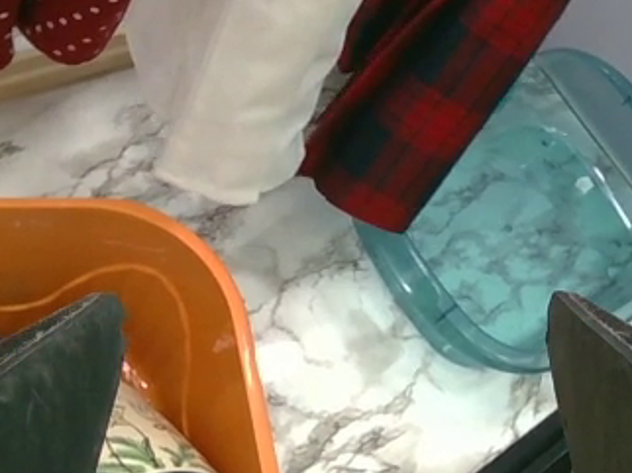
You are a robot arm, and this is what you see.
Estimate the distance that separates pixel (426, 136) and pixel (38, 454).
Options: 151.3 cm | 77.6 cm | 39.8 cm | 20.4 cm
39.8 cm
what is distance of pixel (228, 415) to the camera
Options: 38.7 cm | 359.0 cm | 170.9 cm | 81.3 cm
38.7 cm
Say the depth of pixel (487, 214).
Options: 71.5 cm | 100.4 cm
71.5 cm
Of the two, pixel (544, 271) and pixel (426, 136), which one is farther back?
Options: pixel (544, 271) | pixel (426, 136)
pixel (544, 271)
Which is closer to the camera if you compare pixel (136, 85) and pixel (38, 454)?
Options: pixel (136, 85) | pixel (38, 454)
pixel (38, 454)
Estimate how far pixel (544, 271) lies from pixel (487, 214) in the physical scene.
Options: 4.6 cm | 2.8 cm | 7.5 cm
7.5 cm
